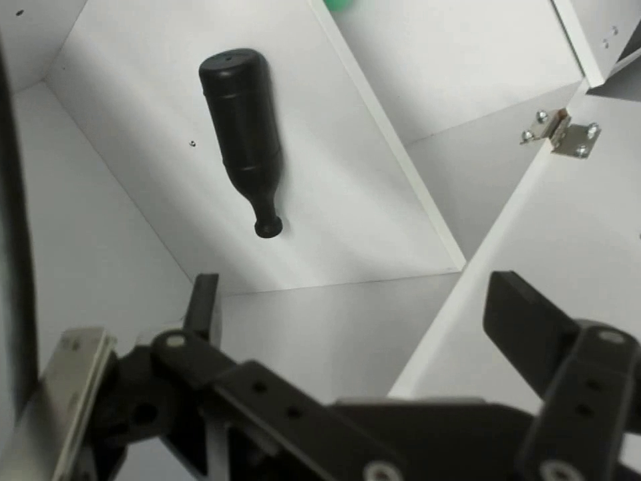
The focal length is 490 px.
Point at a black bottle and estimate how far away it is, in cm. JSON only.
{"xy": [233, 71], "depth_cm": 24.9}
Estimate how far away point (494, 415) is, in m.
0.092
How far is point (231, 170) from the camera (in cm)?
29.4
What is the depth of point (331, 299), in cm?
33.7
